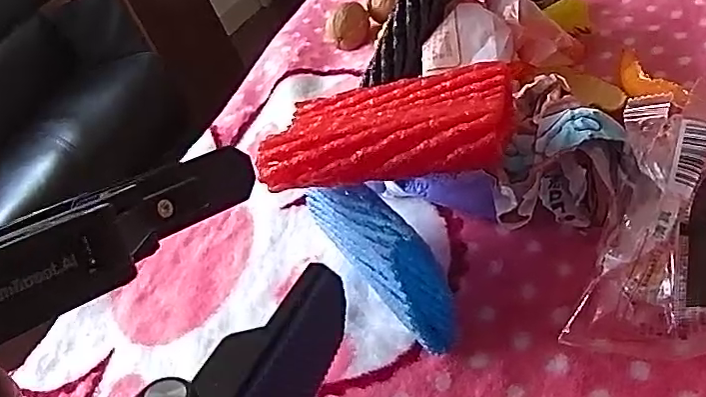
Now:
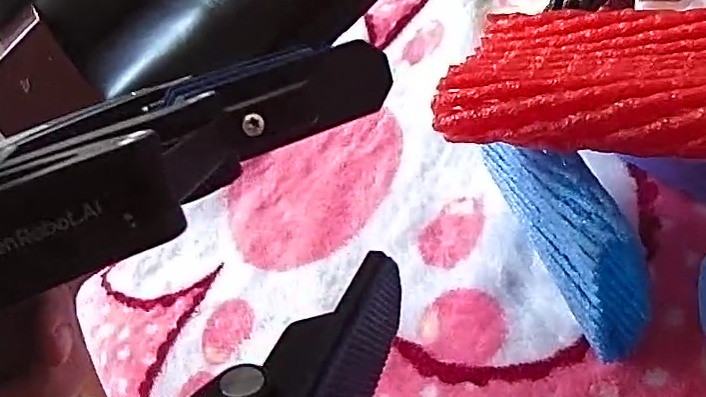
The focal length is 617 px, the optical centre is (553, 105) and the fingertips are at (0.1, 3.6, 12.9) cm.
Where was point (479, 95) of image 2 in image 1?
[289, 149]
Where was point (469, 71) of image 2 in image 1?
[283, 135]
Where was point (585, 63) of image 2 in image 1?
[368, 119]
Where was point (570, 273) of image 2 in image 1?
[396, 294]
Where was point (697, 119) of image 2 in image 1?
[449, 137]
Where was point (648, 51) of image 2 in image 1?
[417, 104]
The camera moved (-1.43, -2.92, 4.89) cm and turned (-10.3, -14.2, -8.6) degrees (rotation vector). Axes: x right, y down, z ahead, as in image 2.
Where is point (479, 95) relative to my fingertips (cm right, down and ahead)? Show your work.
In image 1: (289, 149)
Lens distortion: noticeable, but triangulation still works here
Without the rotation = (289, 149) rotated by (10.3, 14.2, 8.6) degrees = (459, 12)
Shift in y = 12 − 95 = -83 px
Pixels from centre = 12 − 105 = -93 px
Depth = (focal length × move down − pixels from centre × move ahead) / shift = (617 × (-2.92) − (-93) × 4.89) / (-83) = (-1801.64 − (-454.77)) / (-83) = -1346.87 / (-83) = 16.2 cm
Right of the camera = (x − centre x) × depth / focal length = (479 − 553) × 16.2 / 617 = -1.9 cm
Down from the camera = (y − centre y) × depth / focal length = (95 − 105) × 16.2 / 617 = -0.3 cm
From the fingertips = (right, down, depth) − fingertips = (-1.9, -0.3, 16.2) − (0.1, 3.6, 12.9) = (-2.0, -3.9, 3.3) cm
Between the fingers? no
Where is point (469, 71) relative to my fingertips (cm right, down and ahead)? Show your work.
In image 1: (283, 135)
Lens distortion: noticeable, but triangulation still works here
Without the rotation = (283, 135) rotated by (10.3, 14.2, 8.6) degrees = (455, -2)
Shift in y = -2 − 71 = -73 px
Pixels from centre = -2 − 105 = -107 px
Depth = (focal length × move down − pixels from centre × move ahead) / shift = (617 × (-2.92) − (-107) × 4.89) / (-73) = (-1801.64 − (-523.23)) / (-73) = -1278.41 / (-73) = 17.5 cm
Right of the camera = (x − centre x) × depth / focal length = (469 − 553) × 17.5 / 617 = -2.4 cm
Down from the camera = (y − centre y) × depth / focal length = (71 − 105) × 17.5 / 617 = -1.0 cm
From the fingertips = (right, down, depth) − fingertips = (-2.4, -1.0, 17.5) − (0.1, 3.6, 12.9) = (-2.5, -4.6, 4.6) cm
Between the fingers? no
